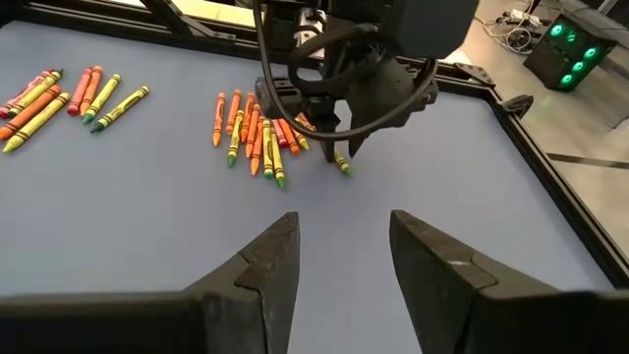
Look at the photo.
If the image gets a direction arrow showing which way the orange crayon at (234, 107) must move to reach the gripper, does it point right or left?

right

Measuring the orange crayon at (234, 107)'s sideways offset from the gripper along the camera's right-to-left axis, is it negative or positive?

positive

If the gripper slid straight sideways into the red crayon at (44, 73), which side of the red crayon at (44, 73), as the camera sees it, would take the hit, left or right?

right

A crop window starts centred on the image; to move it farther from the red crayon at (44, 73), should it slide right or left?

right

